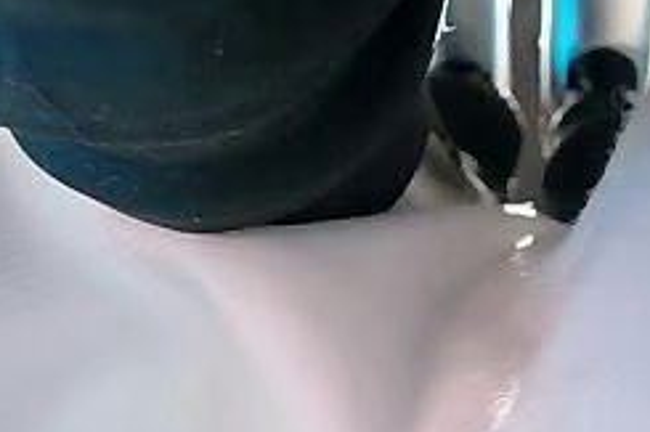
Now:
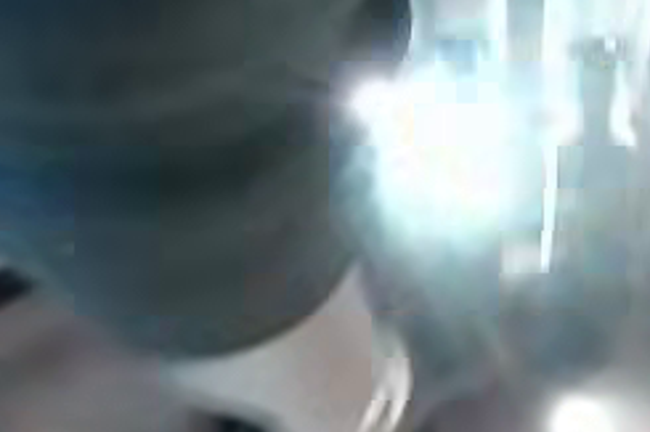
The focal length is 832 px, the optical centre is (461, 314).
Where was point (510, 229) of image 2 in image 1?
moved
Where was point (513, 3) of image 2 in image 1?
moved
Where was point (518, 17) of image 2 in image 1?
moved
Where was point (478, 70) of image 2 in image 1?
moved
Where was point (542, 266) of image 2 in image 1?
moved
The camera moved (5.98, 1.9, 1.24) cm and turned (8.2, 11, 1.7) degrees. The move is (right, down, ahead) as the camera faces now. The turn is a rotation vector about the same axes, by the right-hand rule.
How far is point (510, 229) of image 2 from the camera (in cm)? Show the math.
Match in image 1: it moved, so can't triangulate
Depth: about 12.3 cm
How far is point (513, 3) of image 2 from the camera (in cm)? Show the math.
Match in image 1: it moved, so can't triangulate
Depth: about 11.8 cm
